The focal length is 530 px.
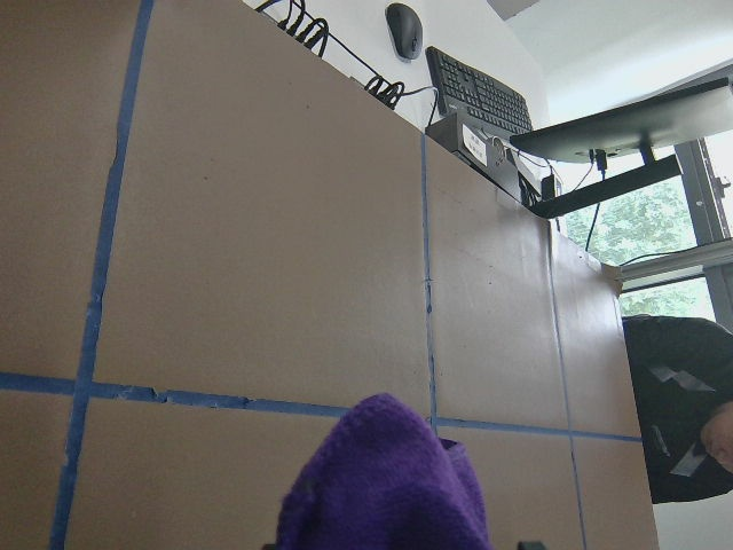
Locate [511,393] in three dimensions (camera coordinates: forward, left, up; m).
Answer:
(0.782, -0.212, -0.169)

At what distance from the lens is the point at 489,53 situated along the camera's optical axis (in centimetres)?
134.4

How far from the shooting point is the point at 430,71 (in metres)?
1.051

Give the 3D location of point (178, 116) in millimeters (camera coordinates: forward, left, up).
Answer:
(451, 160, 137)

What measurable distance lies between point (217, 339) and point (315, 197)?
0.648ft

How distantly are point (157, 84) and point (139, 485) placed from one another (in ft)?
1.027

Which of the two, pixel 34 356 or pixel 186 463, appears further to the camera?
pixel 186 463

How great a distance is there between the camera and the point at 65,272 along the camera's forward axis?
354 mm

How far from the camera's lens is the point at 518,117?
1321 mm

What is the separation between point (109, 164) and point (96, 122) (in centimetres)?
3.3

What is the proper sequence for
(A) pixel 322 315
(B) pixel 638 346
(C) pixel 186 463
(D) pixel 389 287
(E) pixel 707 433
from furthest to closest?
1. (B) pixel 638 346
2. (E) pixel 707 433
3. (D) pixel 389 287
4. (A) pixel 322 315
5. (C) pixel 186 463

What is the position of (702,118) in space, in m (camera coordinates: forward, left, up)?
(0.868, -0.549, 0.261)

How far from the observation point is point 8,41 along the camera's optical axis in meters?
0.359

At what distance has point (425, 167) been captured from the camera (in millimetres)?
745

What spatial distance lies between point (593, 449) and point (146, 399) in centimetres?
85.4

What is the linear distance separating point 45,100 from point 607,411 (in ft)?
3.521

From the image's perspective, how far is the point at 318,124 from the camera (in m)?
0.591

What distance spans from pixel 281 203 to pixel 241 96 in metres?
0.108

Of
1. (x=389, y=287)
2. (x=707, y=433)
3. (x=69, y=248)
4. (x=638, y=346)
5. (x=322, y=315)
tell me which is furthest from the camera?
(x=638, y=346)

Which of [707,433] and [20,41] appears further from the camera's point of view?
[707,433]

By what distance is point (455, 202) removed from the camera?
78.9 cm

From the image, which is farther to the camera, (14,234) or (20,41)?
(20,41)

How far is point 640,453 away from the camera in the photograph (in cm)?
116.7
